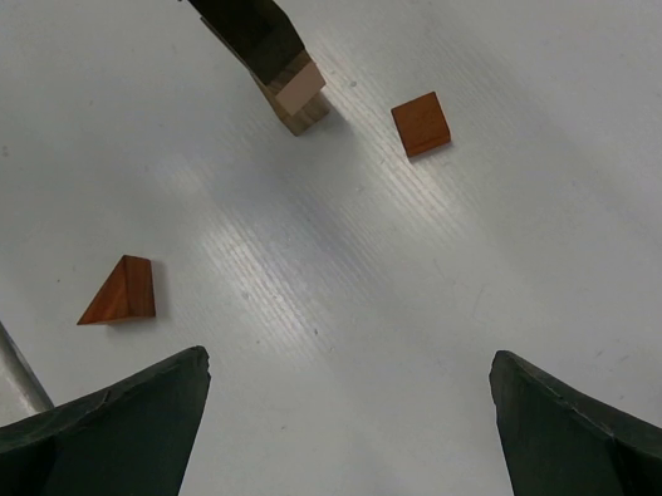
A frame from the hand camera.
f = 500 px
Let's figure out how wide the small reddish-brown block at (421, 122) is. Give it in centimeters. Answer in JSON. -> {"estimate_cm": 2.9}
